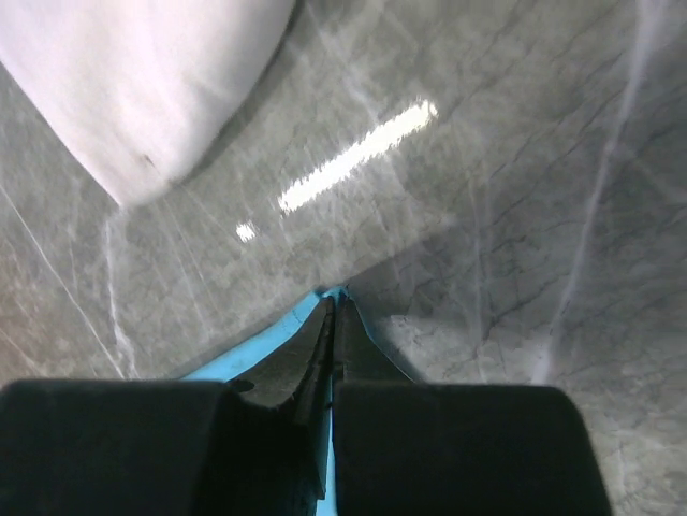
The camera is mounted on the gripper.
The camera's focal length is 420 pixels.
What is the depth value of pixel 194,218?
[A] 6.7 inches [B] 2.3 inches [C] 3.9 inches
A
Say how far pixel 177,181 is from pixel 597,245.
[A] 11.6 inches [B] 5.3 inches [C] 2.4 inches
B
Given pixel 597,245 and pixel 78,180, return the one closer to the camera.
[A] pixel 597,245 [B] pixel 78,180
A
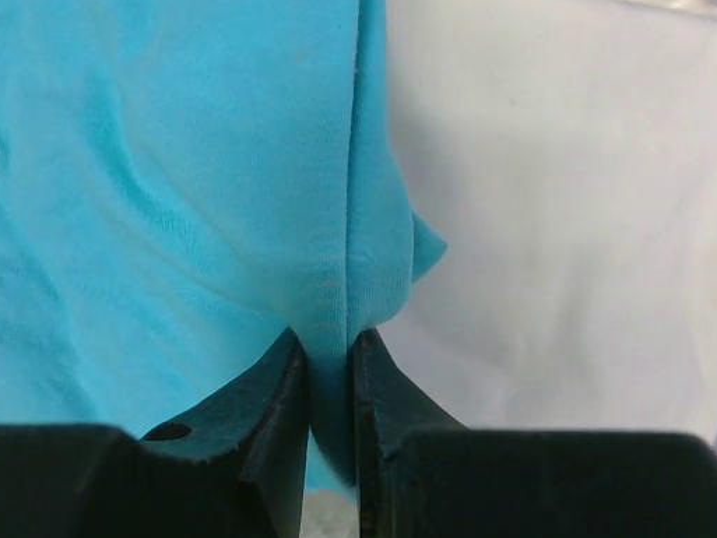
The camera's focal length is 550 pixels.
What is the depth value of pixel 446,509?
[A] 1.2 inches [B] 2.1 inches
A
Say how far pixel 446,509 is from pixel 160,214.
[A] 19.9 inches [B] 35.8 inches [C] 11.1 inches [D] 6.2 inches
D
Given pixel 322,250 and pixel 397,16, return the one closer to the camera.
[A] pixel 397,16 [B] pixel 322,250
B
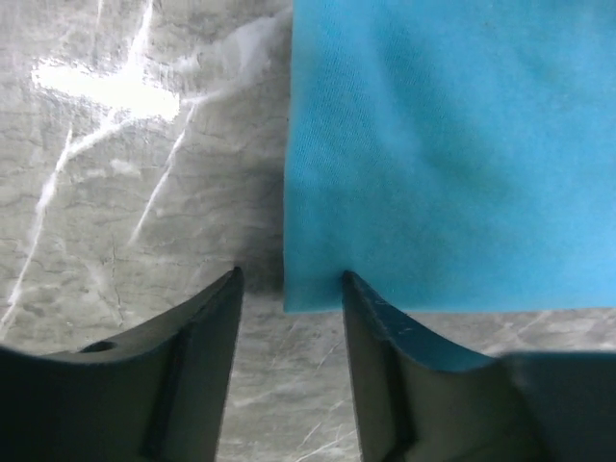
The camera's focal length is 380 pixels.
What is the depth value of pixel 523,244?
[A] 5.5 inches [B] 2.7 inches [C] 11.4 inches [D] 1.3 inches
A
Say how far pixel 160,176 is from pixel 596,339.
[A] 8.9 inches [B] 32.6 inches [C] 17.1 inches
A
